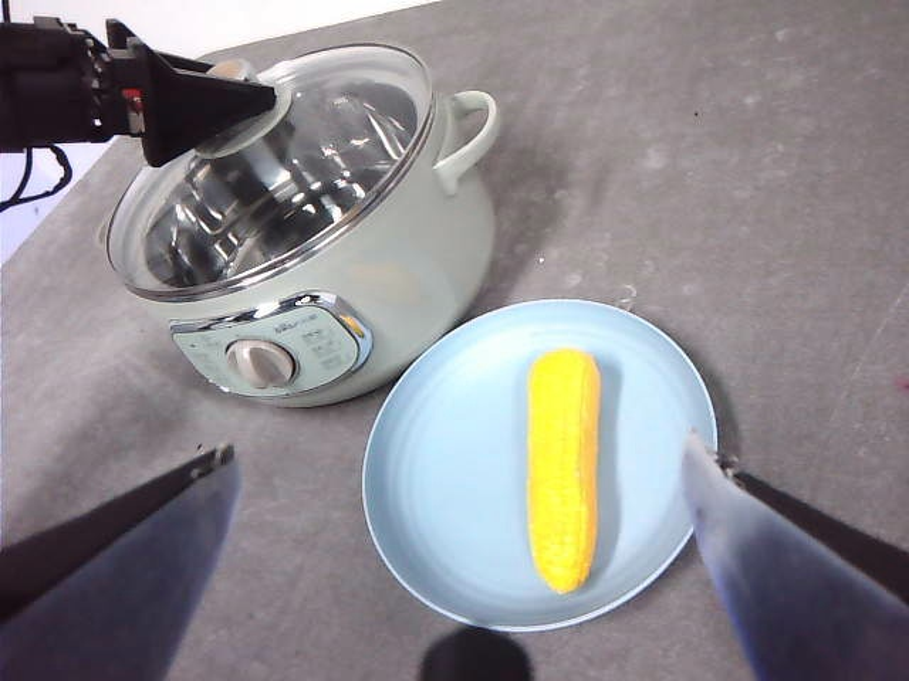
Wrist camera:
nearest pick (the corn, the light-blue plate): corn
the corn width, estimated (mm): 36
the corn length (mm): 131
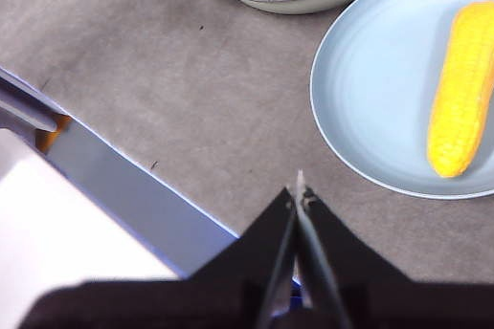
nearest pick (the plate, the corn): corn
